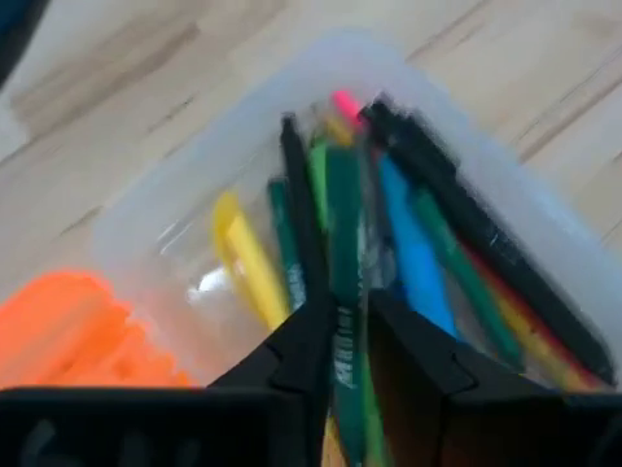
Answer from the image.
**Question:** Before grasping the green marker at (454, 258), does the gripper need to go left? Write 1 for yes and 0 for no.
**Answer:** 0

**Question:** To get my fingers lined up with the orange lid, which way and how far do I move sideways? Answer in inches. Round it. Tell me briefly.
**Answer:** 4 inches to the left.

